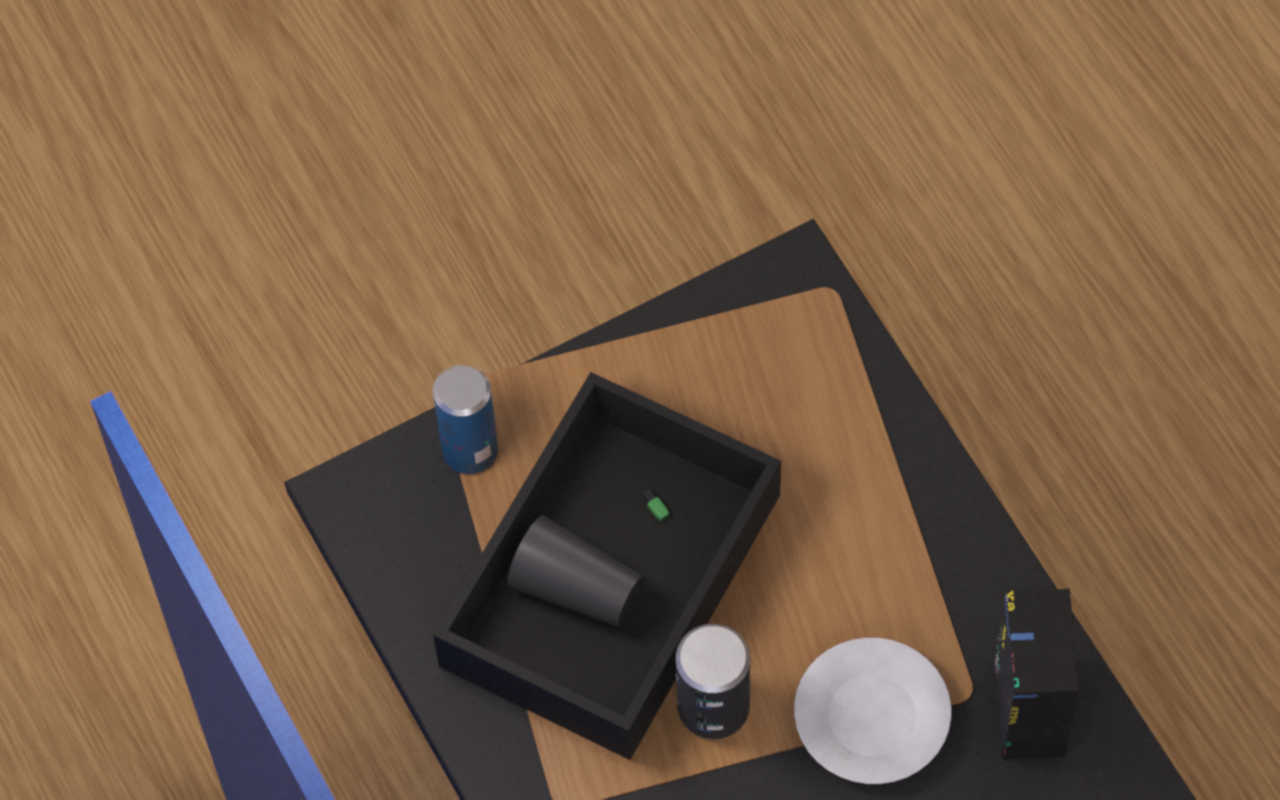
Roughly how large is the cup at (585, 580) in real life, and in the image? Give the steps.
Physical size ≈ 11.9 cm
Opposite edges: (518, 547), (634, 605)
Size in the image = sqrt((634 - 518)^2 + (605 - 547)^2) = 130 px
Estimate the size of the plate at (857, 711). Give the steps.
Physical size ≈ 14.1 cm
Opposite edges: (795, 711), (950, 711)
Size in the image = 950 - 795 = 155 px
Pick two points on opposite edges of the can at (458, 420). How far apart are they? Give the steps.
Physical size ≈ 5.2 cm
Opposite edges: (438, 423), (493, 415)
Size in the image = sqrt((493 - 438)^2 + (423 - 415)^2) = 56 px
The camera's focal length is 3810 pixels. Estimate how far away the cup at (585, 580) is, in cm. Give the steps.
Depth = focal length * physical size / size in the image = 3810 * 11.9 / 130 = 348.8 cm
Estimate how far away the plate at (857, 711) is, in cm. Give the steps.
Depth = focal length * physical size / size in the image = 3810 * 14.1 / 155 = 346.6 cm
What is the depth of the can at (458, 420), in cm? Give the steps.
Depth = focal length * physical size / size in the image = 3810 * 5.2 / 56 = 353.8 cm
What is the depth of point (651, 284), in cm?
445.1
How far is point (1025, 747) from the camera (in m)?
3.429
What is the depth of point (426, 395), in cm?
439.3
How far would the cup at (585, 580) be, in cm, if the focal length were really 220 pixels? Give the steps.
Depth = focal length * physical size / size in the image = 220 * 11.9 / 130 = 20.1 cm
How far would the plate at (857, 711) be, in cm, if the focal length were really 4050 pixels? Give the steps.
Depth = focal length * physical size / size in the image = 4050 * 14.1 / 155 = 368.4 cm
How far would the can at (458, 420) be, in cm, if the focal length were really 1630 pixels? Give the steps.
Depth = focal length * physical size / size in the image = 1630 * 5.2 / 56 = 151.4 cm
